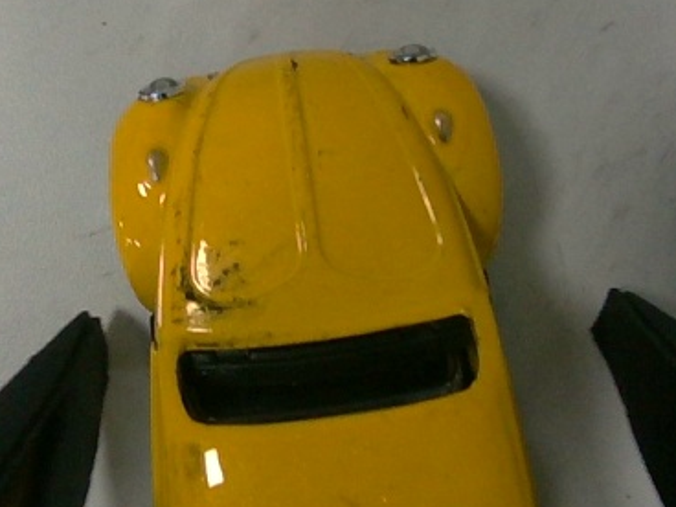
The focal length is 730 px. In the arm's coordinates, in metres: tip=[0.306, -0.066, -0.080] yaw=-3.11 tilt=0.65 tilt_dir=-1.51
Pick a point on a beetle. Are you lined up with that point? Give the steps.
Beetle: pixel (318, 243)
Where the gripper would land if lowered vertically: (320, 323)
Offset right in the image: about -0.002 m
Offset up in the image: about 0.010 m
Image right, in the arm's axes = (cos(yaw), sin(yaw)) = (cos(-3.11), sin(-3.11)) = (-1.000, -0.032)
Image up, in the arm's axes = (-sin(yaw), cos(yaw)) = (0.032, -1.000)
Move = offset right * image right + offset up * image up = -0.002 * (-1.000, -0.032) + 0.010 * (0.032, -1.000) = (0.002, -0.010) m
Goal = tip + move = (0.306, -0.066) + (0.002, -0.010) = (0.308, -0.076) m
Length of the move = sqrt(0.002^2 + (-0.010)^2) = 0.010 m
Lined up (within 0.02 m)? 0.010 < 0.02, so yes
